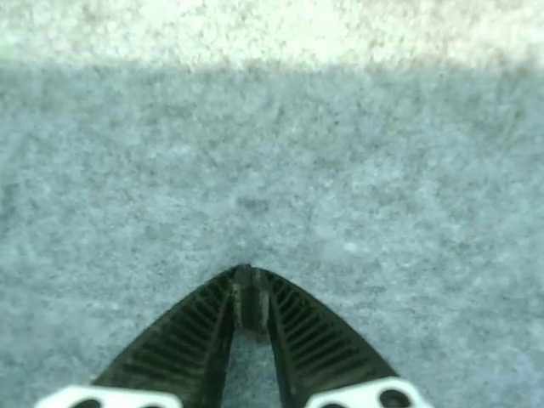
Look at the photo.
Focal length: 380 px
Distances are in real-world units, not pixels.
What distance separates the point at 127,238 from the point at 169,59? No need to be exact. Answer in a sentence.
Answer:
The Euclidean distance from the point at 127,238 to the point at 169,59 measures 55 millimeters.
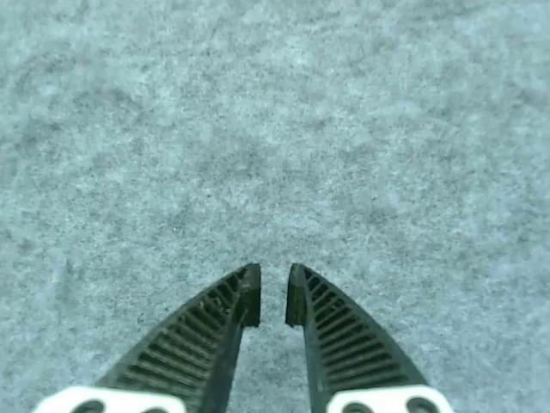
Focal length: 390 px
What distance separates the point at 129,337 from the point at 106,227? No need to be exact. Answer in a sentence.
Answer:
The Euclidean distance from the point at 129,337 to the point at 106,227 measures 45 millimeters.
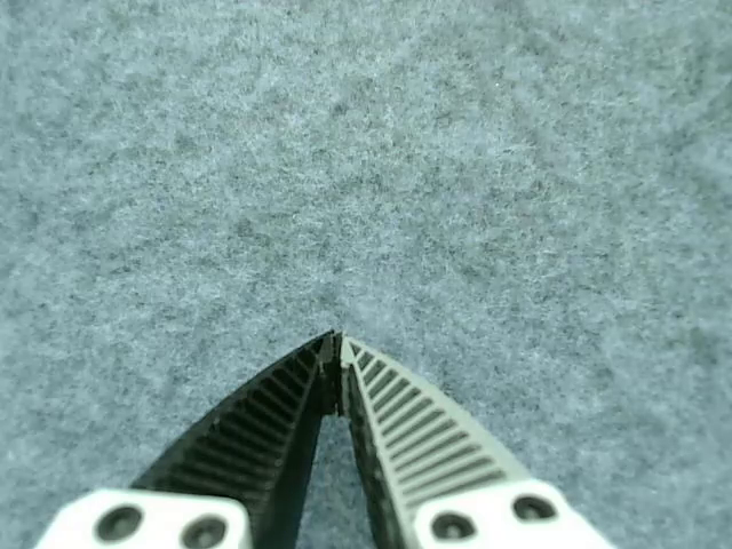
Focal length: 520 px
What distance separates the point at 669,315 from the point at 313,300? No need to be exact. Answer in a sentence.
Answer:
The Euclidean distance from the point at 669,315 to the point at 313,300 measures 93 millimeters.
